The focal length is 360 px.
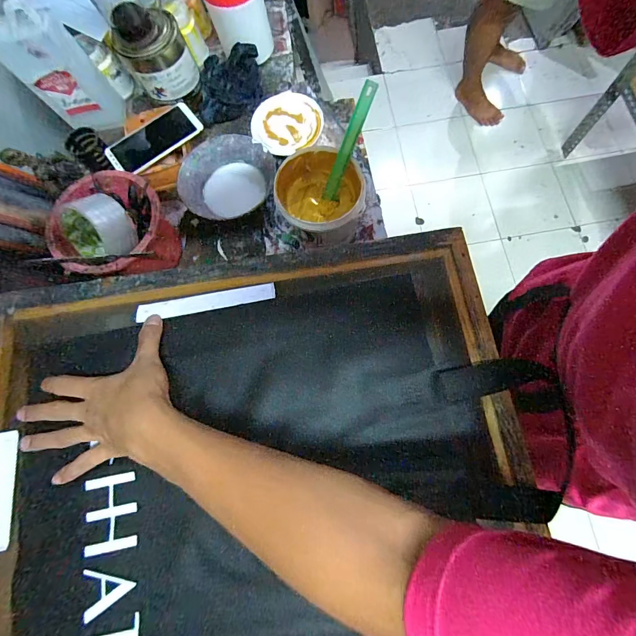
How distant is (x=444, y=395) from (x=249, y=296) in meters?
0.249

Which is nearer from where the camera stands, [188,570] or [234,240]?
[188,570]

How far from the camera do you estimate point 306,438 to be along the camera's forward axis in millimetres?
394

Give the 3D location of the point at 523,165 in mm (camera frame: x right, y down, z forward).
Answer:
(869, -643, 1398)

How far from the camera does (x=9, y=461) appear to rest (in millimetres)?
416

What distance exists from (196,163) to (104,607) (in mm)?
567

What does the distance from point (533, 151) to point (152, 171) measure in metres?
1.500

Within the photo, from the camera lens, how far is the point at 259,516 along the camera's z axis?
0.267 m

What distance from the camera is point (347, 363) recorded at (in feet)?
1.367

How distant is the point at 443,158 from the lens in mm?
1429

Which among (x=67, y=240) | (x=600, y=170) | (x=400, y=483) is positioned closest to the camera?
(x=400, y=483)

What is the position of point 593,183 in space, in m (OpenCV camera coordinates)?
(1.127, -0.552, 1.345)

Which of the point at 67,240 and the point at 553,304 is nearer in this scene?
the point at 553,304

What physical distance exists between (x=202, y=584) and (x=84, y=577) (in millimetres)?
112

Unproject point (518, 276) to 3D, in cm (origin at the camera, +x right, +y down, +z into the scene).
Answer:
(79.1, -16.5, 135.2)

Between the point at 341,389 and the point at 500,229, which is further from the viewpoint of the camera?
the point at 500,229

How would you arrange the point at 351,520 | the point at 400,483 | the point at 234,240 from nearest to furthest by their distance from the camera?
the point at 351,520 → the point at 400,483 → the point at 234,240

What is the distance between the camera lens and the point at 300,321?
1.408 feet

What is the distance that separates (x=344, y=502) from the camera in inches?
10.14

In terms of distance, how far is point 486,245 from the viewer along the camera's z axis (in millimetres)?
1375

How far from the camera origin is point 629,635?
14.7 cm

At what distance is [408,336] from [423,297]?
0.170ft

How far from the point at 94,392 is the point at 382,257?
1.111 feet
